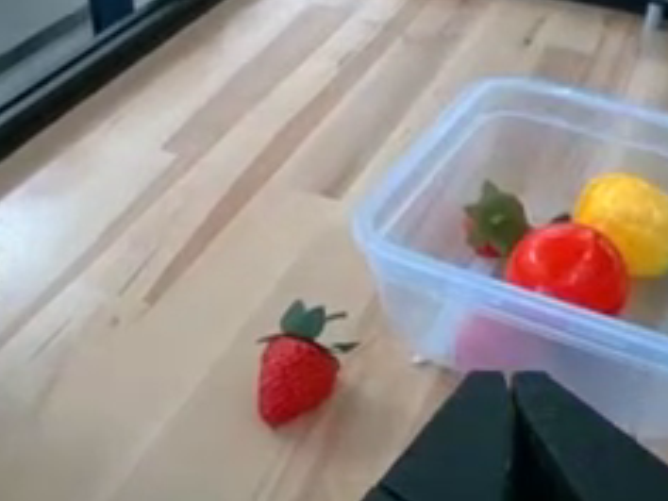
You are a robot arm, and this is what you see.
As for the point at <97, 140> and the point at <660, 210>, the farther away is the point at <97, 140>.
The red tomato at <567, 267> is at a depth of 14.9 inches.
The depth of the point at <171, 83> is 23.6 inches.
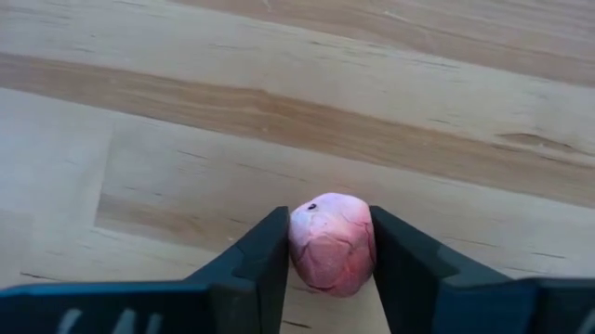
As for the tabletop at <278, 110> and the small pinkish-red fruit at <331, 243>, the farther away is the tabletop.
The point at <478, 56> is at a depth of 4.4 inches.
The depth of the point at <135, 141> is 4.4 inches.
